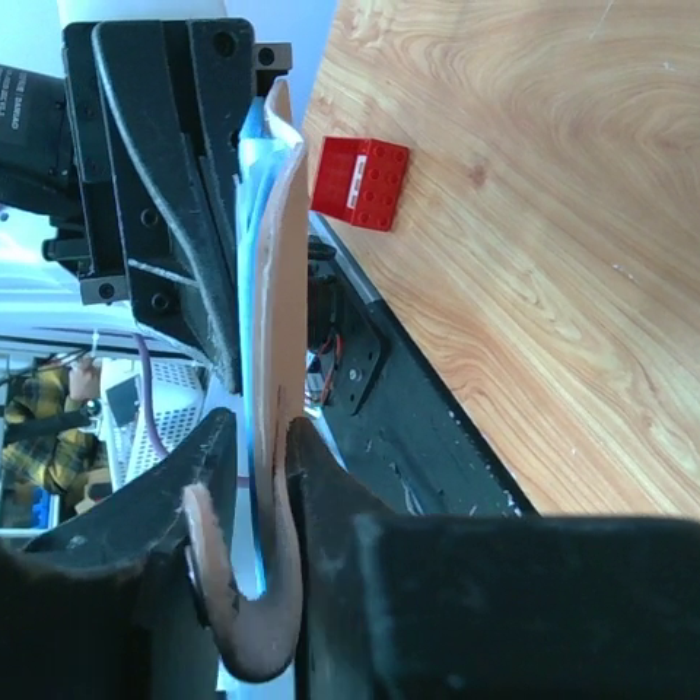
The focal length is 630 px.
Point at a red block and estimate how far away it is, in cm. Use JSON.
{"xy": [360, 175], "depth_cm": 46.5}
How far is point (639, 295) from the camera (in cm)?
26.7
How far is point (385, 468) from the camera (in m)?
0.439
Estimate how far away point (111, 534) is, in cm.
8.0
